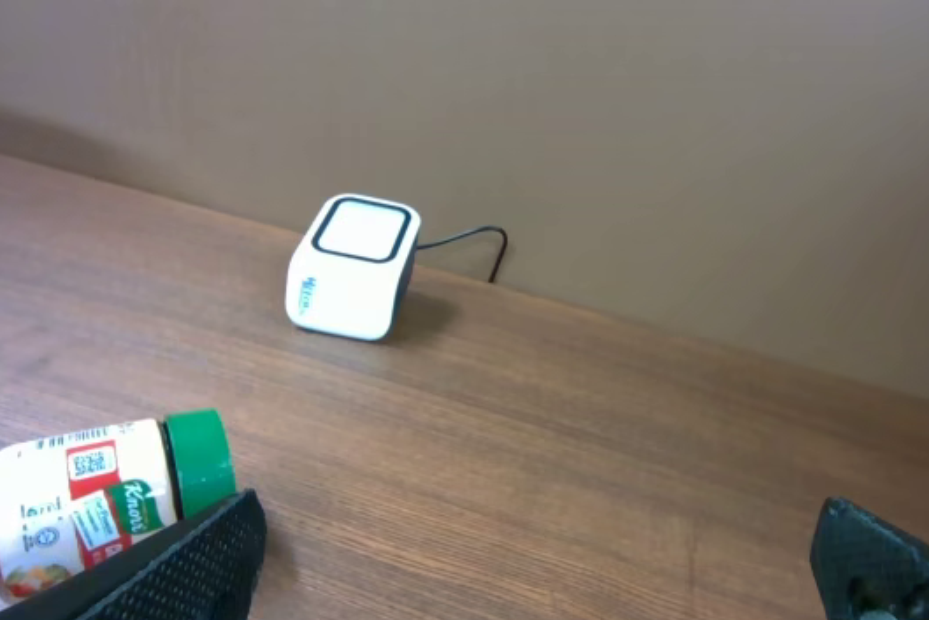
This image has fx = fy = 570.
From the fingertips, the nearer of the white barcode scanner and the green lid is the green lid.
